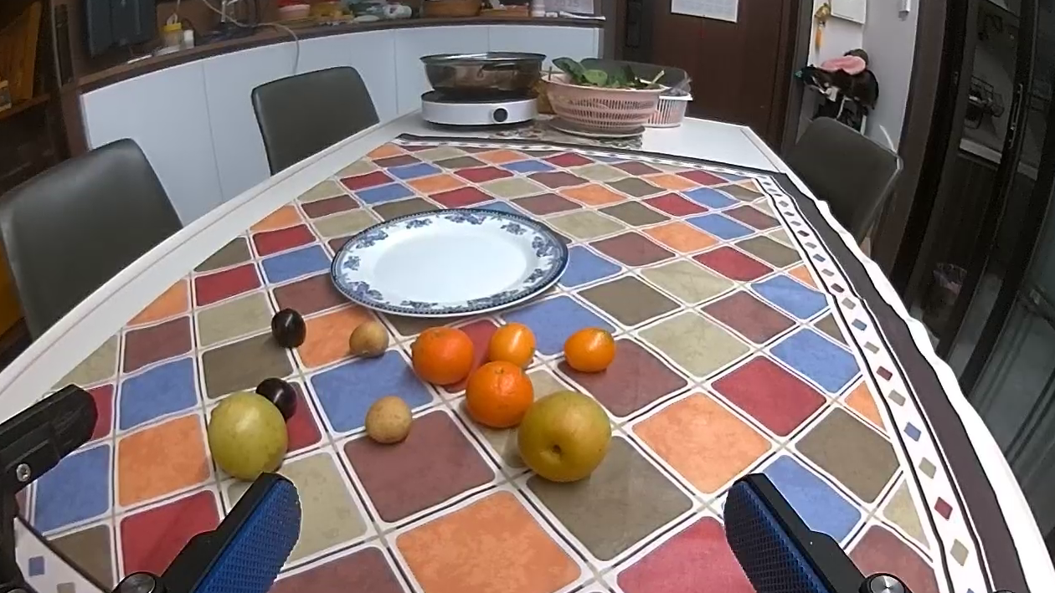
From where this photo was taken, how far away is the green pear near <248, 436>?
24.8 centimeters

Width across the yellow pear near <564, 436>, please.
4.6 centimeters

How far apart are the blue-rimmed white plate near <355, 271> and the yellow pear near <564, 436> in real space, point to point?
28.2 centimeters

